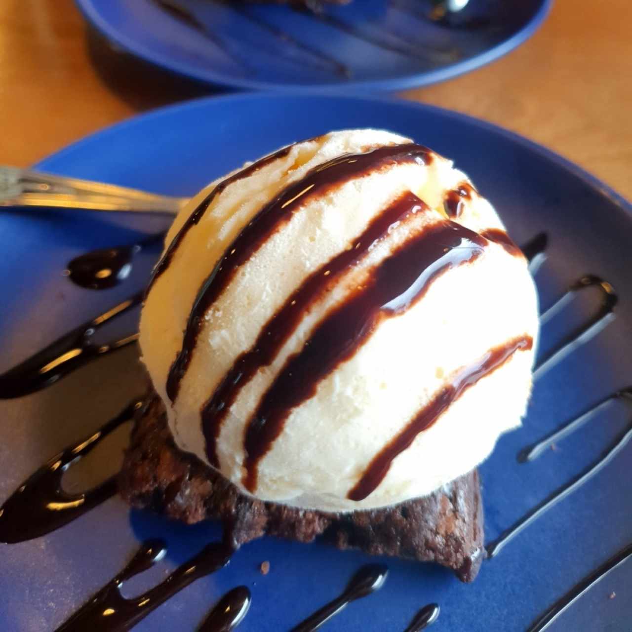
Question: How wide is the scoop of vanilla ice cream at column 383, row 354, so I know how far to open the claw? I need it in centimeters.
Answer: 6.4

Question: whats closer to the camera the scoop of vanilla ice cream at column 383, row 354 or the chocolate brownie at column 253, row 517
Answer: scoop of vanilla ice cream

